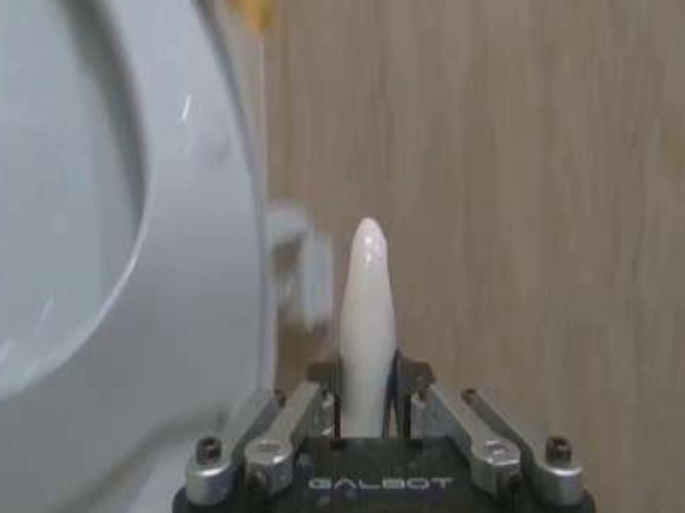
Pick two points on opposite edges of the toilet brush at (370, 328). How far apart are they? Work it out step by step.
True span ≈ 2.1 cm
Opposite edges: (340, 328), (394, 328)
Span in the image = 394 - 340 = 54 px
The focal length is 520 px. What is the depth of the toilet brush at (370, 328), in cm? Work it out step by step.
Distance from the camera = focal length * true span / span in the image = 520 * 2.1 / 54 = 20.2 cm
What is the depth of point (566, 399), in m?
0.530
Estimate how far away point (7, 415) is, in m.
0.274
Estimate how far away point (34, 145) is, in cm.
37.8
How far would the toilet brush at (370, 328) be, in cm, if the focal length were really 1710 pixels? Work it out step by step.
Distance from the camera = focal length * true span / span in the image = 1710 * 2.1 / 54 = 66.5 cm
